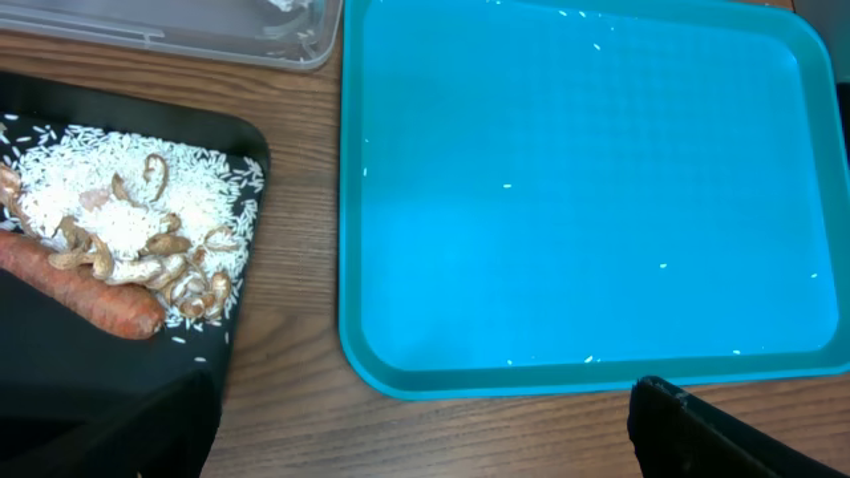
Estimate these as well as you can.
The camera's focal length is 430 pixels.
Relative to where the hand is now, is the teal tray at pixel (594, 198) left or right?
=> For the teal tray, it's right.
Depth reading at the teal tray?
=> About 12.6 inches from the camera.
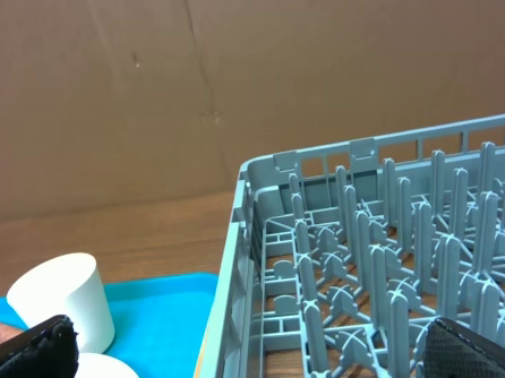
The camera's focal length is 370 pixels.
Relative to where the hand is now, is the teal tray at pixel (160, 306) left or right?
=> For the teal tray, it's left.
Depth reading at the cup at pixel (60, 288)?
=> About 12.4 inches from the camera.
